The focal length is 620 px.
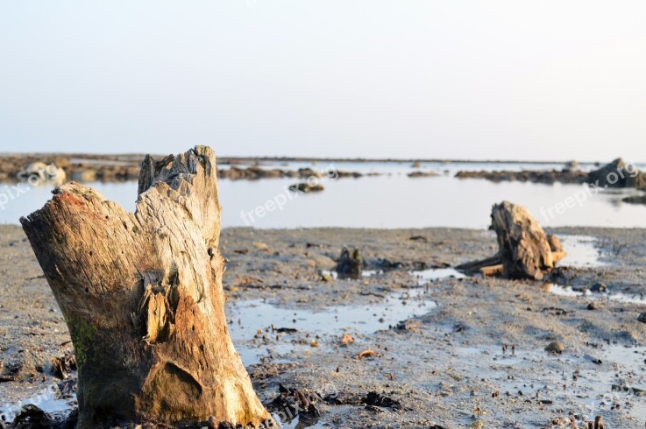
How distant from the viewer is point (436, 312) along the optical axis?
431 inches

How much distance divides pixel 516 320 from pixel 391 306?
2.35m

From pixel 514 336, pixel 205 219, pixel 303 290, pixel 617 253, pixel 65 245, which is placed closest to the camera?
pixel 65 245

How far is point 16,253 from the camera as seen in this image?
608 inches

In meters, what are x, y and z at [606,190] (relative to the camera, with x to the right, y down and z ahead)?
(23.23, -1.97, 51.32)

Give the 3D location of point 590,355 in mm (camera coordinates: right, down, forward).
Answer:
(3681, 1938, 8608)

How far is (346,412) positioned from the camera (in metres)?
6.25

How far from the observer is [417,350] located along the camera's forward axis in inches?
346

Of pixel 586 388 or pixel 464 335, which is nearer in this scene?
pixel 586 388

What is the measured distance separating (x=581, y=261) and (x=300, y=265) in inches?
310

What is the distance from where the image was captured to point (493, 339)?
944 cm

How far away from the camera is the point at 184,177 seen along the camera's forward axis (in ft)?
19.6

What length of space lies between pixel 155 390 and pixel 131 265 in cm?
104

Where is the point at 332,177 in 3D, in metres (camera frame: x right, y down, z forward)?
(1.05, -4.09, 68.52)

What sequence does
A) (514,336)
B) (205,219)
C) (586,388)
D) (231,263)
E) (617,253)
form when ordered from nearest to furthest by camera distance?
(205,219), (586,388), (514,336), (231,263), (617,253)

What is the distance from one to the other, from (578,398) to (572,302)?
17.1ft

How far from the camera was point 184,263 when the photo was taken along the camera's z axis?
5214 mm

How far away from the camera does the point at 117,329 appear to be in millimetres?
4988

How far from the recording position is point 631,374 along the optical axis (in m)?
7.81

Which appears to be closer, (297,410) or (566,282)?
(297,410)

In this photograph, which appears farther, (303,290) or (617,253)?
(617,253)

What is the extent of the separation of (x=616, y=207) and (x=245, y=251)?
1009 inches

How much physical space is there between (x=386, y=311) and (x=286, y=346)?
2.91m
